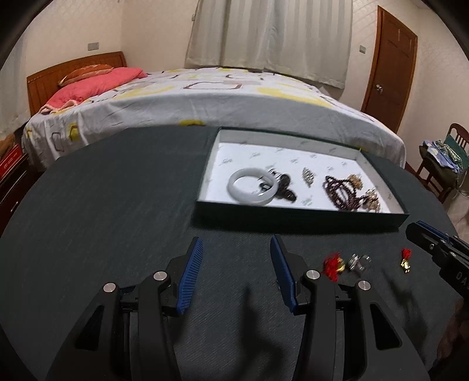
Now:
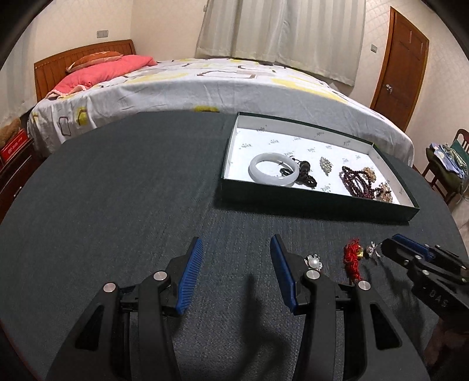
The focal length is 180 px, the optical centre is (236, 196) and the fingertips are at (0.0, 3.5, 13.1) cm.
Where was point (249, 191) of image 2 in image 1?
[225, 210]
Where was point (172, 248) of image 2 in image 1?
[153, 267]
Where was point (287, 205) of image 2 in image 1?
[264, 222]
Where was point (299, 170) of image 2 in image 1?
[278, 184]
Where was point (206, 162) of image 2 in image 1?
[187, 180]
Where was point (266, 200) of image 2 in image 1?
[242, 218]
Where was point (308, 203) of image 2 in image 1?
[286, 219]
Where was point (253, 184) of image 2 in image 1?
[228, 204]
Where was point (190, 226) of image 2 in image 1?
[169, 245]
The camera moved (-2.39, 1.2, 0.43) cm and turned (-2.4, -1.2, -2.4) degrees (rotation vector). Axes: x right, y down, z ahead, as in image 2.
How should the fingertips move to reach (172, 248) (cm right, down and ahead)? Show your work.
In image 1: (153, 267)
Lens distortion: too large to triangulate
Depth ≈ 15.9 cm
Right of the camera ≈ -6.1 cm
Down from the camera ≈ 5.0 cm
From the fingertips = (right, down, depth) - fingertips = (-6.1, 5.0, 15.9) - (0.0, 3.5, 13.1) = (-6.1, 1.5, 2.8) cm
Between the fingers? no
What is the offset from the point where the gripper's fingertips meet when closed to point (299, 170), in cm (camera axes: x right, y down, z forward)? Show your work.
In image 1: (278, 184)
Lens distortion: too large to triangulate
Depth ≈ 24.4 cm
Right of the camera ≈ 9.0 cm
Down from the camera ≈ -3.7 cm
From the fingertips = (right, down, depth) - fingertips = (9.0, -3.7, 24.4) - (0.0, 3.5, 13.1) = (9.0, -7.2, 11.3) cm
Between the fingers? no
